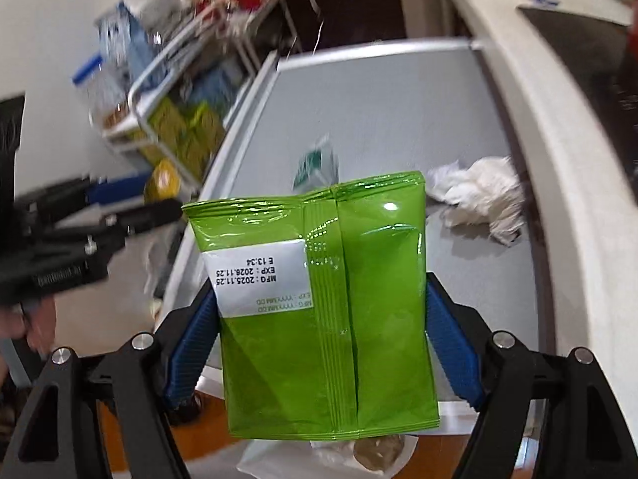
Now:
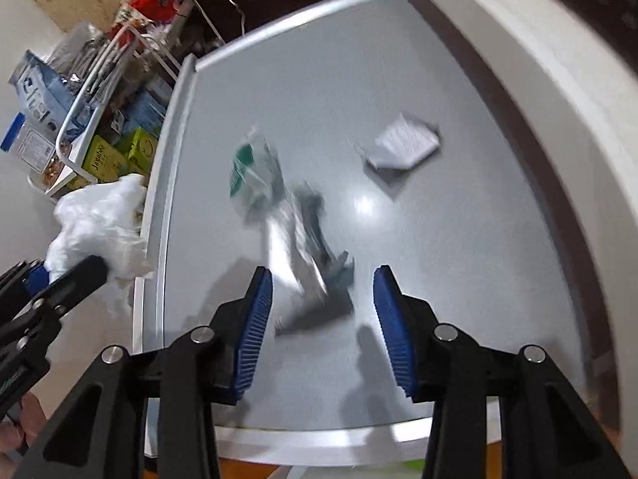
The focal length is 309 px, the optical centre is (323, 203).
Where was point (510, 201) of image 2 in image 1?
[510, 248]
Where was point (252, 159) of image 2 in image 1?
[319, 163]
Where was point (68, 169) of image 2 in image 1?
[132, 120]
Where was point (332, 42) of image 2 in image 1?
[403, 80]
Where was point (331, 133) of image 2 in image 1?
[384, 158]
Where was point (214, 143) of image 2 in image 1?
[282, 138]
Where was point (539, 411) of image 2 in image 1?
on the gripper
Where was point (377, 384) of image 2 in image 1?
hidden
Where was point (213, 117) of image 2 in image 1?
[285, 116]
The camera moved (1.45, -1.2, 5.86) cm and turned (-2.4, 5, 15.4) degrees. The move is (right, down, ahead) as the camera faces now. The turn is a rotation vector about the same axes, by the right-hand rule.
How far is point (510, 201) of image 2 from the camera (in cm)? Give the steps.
Same point in image 1: (510, 248)
Lens distortion: too large to triangulate
Depth: about 19.8 cm
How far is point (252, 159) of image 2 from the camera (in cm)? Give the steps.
Same point in image 1: (319, 163)
Lens distortion: small
Without the rotation = (319, 163) rotated by (2.4, -5, -15.4) degrees = (280, 156)
Shift in x = 280 - 252 = 28 px
Pixels from centre = 280 - 323 = -43 px
Depth = (focal length * move right - pixels from centre * move ahead) / shift = (309 * 1.45 - (-43) * 5.86) / 28 = (448.05 - (-251.98)) / 28 = 700.03 / 28 = 25.0 cm
